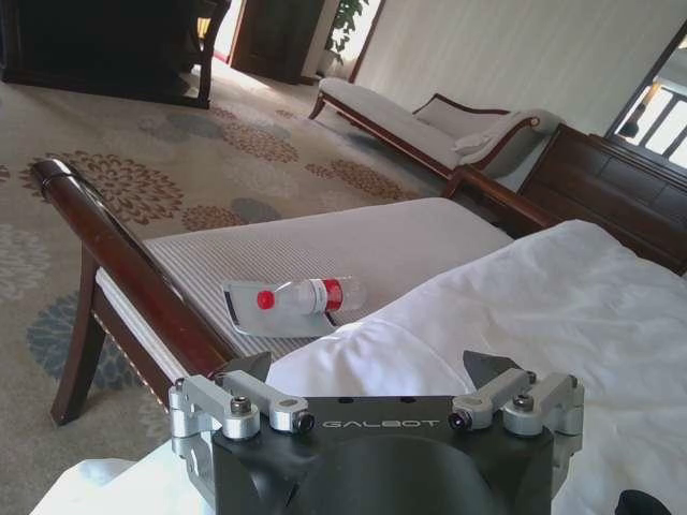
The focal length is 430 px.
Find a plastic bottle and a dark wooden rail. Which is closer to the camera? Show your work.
Plastic bottle: at (301, 297), depth ~ 74.0 cm
Dark wooden rail: at (119, 256), depth ~ 51.0 cm
Depths: 51.0 < 74.0
Closer: dark wooden rail
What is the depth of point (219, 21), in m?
2.66
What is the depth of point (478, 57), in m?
3.56
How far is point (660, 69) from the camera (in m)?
2.85
